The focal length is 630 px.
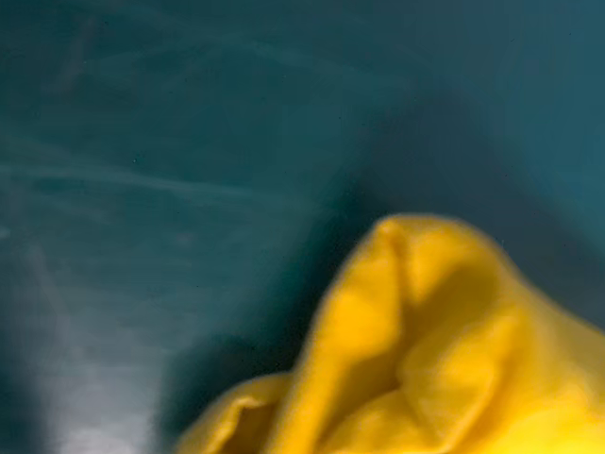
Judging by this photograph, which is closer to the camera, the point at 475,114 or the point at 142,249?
the point at 142,249

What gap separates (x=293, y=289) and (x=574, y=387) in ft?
0.20

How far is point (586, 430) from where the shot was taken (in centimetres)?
13.2

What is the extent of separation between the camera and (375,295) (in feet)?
0.39

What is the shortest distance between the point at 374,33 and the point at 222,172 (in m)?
0.03

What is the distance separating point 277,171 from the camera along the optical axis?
11.0 centimetres

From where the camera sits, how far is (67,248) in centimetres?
9.9

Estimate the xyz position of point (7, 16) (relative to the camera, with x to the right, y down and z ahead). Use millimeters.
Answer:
(-37, -25, 85)

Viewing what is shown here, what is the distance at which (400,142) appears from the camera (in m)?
0.12

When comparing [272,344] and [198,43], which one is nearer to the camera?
[198,43]

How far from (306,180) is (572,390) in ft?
0.23

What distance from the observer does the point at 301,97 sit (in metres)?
0.11

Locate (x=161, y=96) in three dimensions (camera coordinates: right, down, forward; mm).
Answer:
(-20, -18, 97)

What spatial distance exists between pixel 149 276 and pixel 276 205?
0.02m

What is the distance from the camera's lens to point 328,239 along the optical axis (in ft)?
0.39

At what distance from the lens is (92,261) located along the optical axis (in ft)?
0.33

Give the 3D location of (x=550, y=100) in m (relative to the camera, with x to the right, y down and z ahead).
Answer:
(0.054, -0.025, 0.132)

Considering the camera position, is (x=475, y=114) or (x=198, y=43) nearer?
(x=198, y=43)

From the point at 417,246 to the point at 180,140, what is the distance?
0.05 m

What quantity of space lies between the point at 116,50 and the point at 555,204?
10.3 centimetres

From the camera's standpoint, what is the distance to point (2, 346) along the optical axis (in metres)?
0.10
